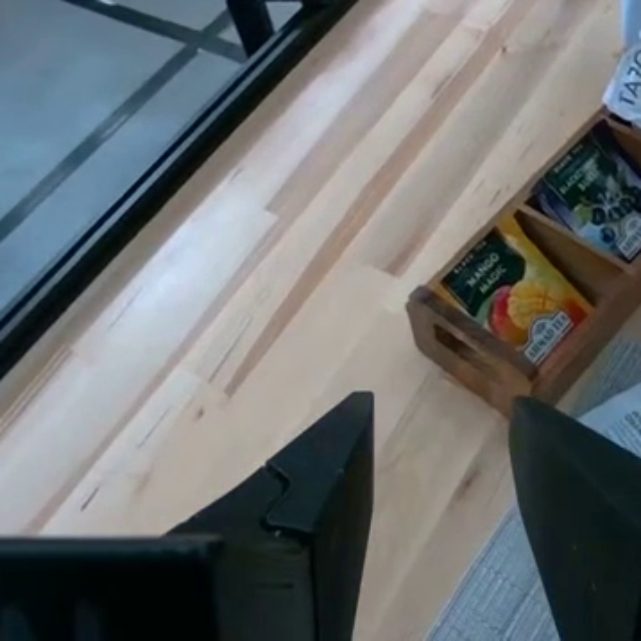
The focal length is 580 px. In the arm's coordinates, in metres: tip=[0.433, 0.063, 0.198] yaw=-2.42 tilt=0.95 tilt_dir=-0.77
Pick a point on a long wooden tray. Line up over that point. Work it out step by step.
Long wooden tray: at (632, 280)
Where the gripper would land: (469, 595)
Gap right in the picture: about 0.088 m
Gap up in the picture: about 0.130 m
Picture right, in the arm's axes = (cos(yaw), sin(yaw)) = (cos(-2.42), sin(-2.42)) = (-0.751, -0.661)
Picture up, in the arm's axes = (-sin(yaw), cos(yaw)) = (0.661, -0.751)
Move = gap right * picture right + gap up * picture up = 0.088 * (-0.751, -0.661) + 0.130 * (0.661, -0.751) = (0.020, -0.156) m
Target = tip + move = (0.433, 0.063) + (0.020, -0.156) = (0.453, -0.093) m
Length of the move = sqrt(0.020^2 + (-0.156)^2) = 0.157 m
Lined up before moving (within 0.02 m)? 0.157 >= 0.02, so no
